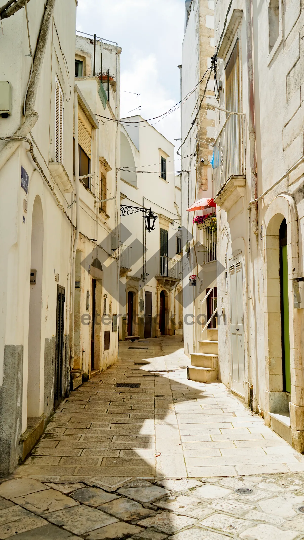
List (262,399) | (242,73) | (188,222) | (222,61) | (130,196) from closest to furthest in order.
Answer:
1. (262,399)
2. (242,73)
3. (222,61)
4. (188,222)
5. (130,196)

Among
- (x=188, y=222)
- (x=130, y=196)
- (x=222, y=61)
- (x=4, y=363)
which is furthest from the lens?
(x=130, y=196)

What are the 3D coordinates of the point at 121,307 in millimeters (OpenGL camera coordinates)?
(-1583, -1954, -24281)

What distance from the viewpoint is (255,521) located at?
3373 millimetres

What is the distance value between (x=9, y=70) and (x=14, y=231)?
1.64 meters

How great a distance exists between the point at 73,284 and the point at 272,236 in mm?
4099

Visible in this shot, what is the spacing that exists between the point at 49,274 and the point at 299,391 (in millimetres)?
3665

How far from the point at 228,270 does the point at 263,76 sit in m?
3.73

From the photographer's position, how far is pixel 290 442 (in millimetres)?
5270

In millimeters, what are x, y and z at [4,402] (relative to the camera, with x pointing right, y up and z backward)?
(-1419, -1275, -4465)

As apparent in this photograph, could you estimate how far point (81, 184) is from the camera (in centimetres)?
989

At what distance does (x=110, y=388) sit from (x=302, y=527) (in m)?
6.39

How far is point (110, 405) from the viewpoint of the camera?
7652mm

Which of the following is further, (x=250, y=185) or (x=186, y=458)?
(x=250, y=185)

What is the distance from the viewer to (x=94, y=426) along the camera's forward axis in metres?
6.27

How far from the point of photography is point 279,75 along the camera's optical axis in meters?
5.88

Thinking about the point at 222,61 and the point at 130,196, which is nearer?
the point at 222,61

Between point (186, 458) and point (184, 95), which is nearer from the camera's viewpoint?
point (186, 458)

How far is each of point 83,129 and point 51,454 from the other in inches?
297

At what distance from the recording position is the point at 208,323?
38.3ft

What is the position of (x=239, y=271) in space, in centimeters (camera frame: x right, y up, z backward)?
(153, -2, -810)

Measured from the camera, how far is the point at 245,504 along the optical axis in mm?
3686

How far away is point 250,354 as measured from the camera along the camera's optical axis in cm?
739
